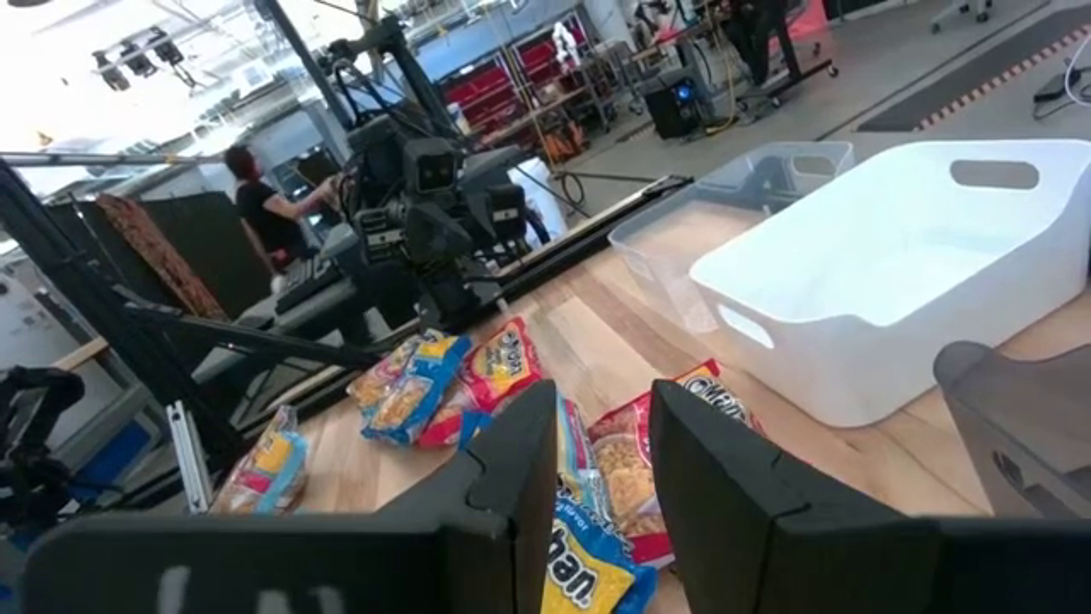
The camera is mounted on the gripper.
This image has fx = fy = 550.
If I'm facing the camera, should I look to my left or right of the blue-banded packet at <396, 425> to find the beef packet at <619, 432>?
=> Left
Tapping the beef packet at <619, 432> on its left side as the camera sees it: will that move the beef packet at <619, 432> away from the blue-banded packet at <396, 425>?
=> Yes
Assuming they are the same real size, which would fill less of this camera's frame, the beef packet at <619, 432> or the blue-banded packet at <396, 425>?
=> The blue-banded packet
